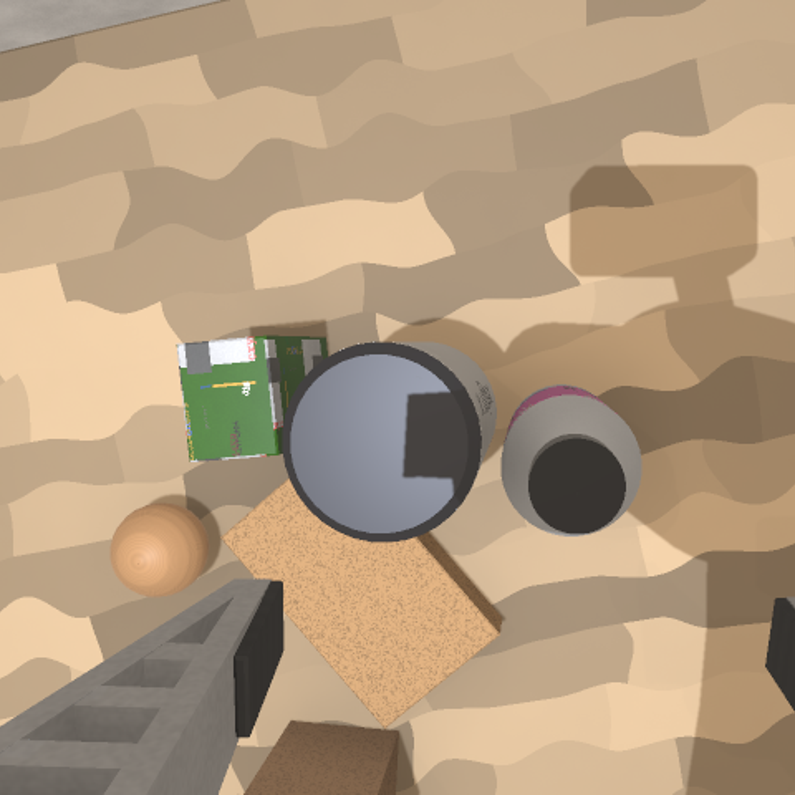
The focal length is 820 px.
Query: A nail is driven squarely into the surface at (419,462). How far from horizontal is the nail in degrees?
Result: 90
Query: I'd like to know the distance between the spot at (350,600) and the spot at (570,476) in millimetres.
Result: 158
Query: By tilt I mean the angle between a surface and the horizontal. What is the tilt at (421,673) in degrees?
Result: 0
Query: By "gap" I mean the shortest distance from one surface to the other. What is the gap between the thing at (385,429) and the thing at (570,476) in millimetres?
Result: 6
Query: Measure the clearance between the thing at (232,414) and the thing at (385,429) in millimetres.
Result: 11
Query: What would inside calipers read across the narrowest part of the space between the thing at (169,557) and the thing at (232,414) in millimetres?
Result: 46
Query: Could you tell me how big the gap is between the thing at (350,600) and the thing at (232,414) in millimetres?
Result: 4
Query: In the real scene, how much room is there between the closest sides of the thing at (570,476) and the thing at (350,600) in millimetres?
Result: 52
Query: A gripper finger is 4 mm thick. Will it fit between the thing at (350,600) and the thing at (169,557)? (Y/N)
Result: Y
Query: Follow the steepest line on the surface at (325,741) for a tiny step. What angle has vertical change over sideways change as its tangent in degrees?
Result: 90
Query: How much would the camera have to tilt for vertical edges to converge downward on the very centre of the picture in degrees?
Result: 10
